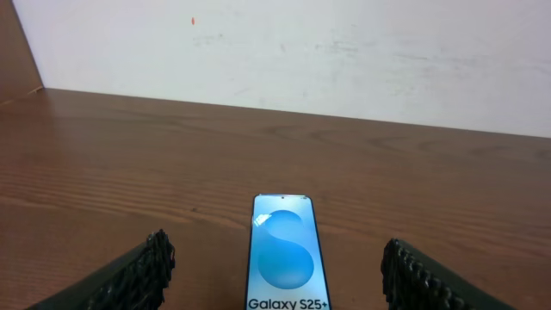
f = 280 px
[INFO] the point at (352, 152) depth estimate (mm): 489
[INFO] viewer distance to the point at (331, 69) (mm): 567
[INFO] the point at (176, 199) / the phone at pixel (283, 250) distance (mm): 155
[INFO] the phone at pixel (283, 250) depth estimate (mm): 289
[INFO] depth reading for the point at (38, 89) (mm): 619
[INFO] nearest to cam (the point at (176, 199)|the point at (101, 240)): point at (101, 240)
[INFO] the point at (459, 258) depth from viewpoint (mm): 309
